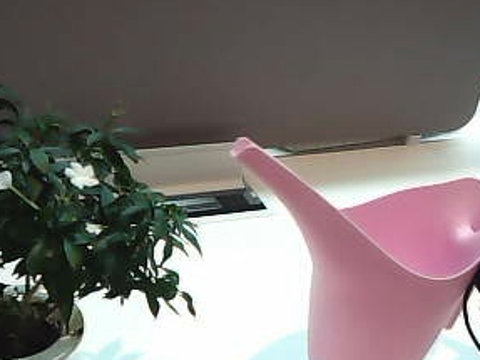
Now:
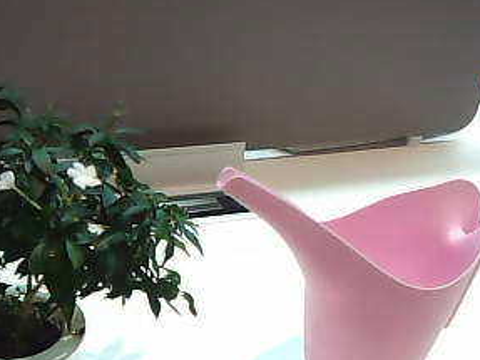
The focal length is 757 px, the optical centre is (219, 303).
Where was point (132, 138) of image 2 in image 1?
[131, 137]
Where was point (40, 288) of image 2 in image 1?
[39, 288]
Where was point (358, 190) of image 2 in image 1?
[359, 188]
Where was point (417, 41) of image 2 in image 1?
[416, 39]
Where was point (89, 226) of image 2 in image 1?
[87, 226]
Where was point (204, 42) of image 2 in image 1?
[203, 41]
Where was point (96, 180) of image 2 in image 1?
[94, 179]
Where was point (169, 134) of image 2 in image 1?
[168, 134]
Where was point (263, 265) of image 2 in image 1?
[262, 264]
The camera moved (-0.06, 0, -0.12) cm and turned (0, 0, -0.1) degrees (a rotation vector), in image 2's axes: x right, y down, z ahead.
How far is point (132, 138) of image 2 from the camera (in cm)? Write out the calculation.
Match in image 1: (131, 137)
Lens distortion: small
Without the rotation = (131, 137) rotated by (0, 0, 0.1) degrees = (131, 137)
Shift in x = 131 - 132 = -1 px, too small to triangulate
Estimated depth ≈ 105.1 cm
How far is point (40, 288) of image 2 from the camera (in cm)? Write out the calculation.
Match in image 1: (39, 288)
Lens distortion: small
Without the rotation = (39, 288) rotated by (0, 0, 0.1) degrees = (39, 288)
Shift in x = 39 - 40 = -1 px, too small to triangulate
Estimated depth ≈ 60.7 cm
